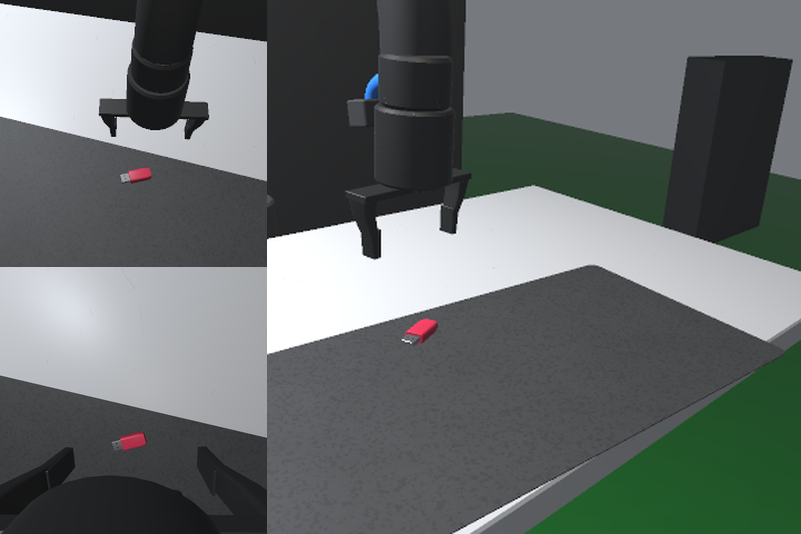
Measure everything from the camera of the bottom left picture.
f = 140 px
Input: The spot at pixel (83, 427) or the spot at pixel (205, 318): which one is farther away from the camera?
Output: spot at pixel (83, 427)
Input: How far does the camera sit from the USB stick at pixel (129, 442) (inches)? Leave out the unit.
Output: 6.8
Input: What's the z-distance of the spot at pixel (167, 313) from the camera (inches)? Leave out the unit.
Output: 6.0
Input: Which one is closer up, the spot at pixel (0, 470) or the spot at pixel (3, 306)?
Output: spot at pixel (3, 306)
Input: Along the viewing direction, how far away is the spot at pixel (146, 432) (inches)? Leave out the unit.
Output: 7.0
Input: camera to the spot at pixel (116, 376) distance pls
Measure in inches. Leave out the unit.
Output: 6.7
